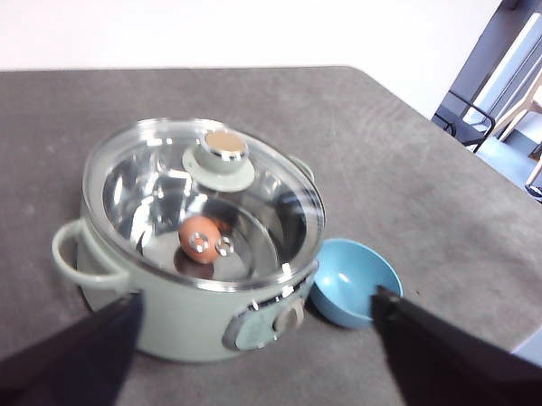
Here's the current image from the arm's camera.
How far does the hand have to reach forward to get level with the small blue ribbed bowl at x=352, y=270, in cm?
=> 36.2 centimetres
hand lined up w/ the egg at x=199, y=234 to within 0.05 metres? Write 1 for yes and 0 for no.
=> 0
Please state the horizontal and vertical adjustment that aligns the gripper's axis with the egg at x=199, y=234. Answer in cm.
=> left by 6.1 centimetres and down by 9.3 centimetres
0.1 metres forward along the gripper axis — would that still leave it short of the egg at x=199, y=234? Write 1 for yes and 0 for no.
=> 1
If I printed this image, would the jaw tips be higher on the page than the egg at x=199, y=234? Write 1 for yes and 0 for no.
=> 0
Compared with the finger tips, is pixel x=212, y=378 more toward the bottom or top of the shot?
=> bottom
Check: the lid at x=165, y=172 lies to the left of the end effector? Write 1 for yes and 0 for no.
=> 1
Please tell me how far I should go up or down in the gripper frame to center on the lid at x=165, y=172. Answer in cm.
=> down by 4.1 centimetres
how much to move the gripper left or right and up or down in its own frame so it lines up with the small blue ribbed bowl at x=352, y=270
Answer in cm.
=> right by 12.1 centimetres and down by 18.0 centimetres
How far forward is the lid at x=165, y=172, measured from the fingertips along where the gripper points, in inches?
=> 13.1 inches
